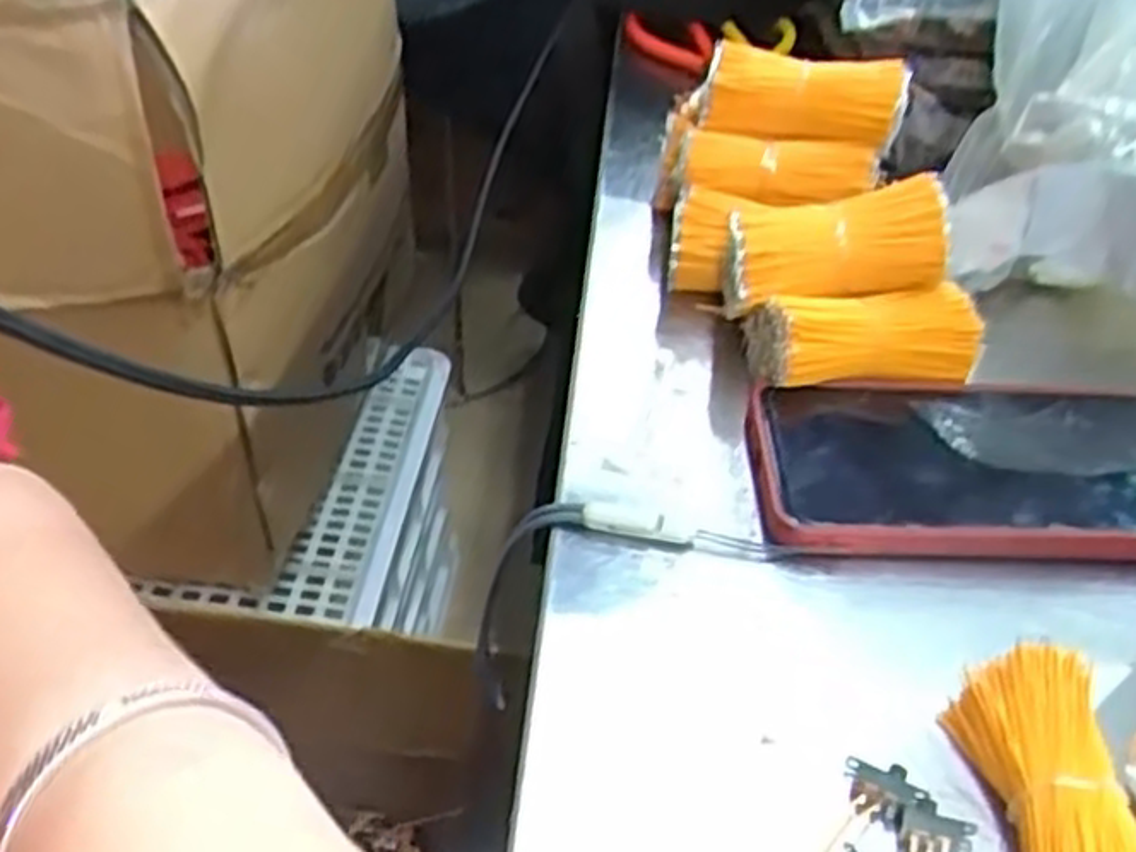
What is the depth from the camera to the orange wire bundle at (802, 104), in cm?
49.0
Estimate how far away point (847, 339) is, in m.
0.420
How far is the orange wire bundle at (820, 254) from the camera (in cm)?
43.8
